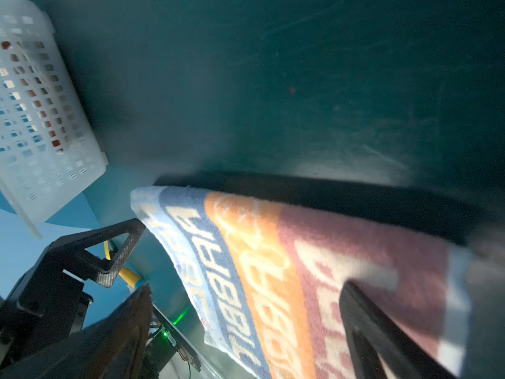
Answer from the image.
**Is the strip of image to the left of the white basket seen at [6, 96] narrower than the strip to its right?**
Yes

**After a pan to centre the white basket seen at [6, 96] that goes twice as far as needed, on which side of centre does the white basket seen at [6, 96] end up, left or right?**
Right

